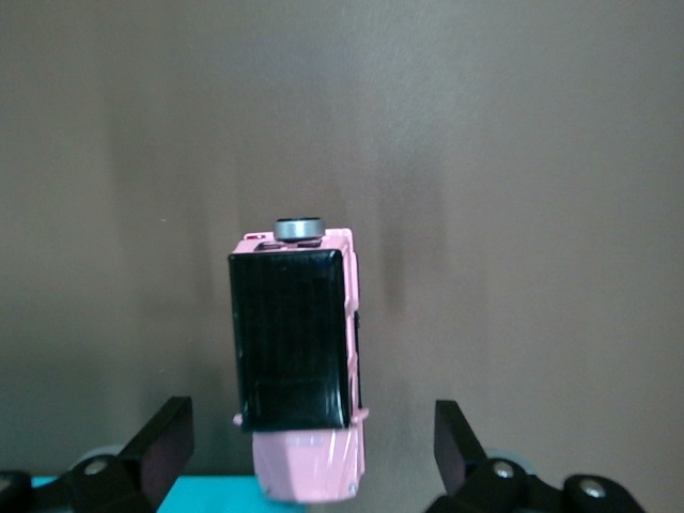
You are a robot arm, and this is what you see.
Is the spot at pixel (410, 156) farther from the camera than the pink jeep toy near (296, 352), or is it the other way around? the spot at pixel (410, 156)
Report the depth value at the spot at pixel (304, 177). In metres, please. 0.199 metres
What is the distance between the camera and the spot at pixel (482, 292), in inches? 8.0 inches
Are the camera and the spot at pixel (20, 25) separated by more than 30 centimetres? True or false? false
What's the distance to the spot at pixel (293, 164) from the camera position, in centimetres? 19.8 centimetres
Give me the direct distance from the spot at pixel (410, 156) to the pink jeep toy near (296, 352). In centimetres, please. 11.1 centimetres
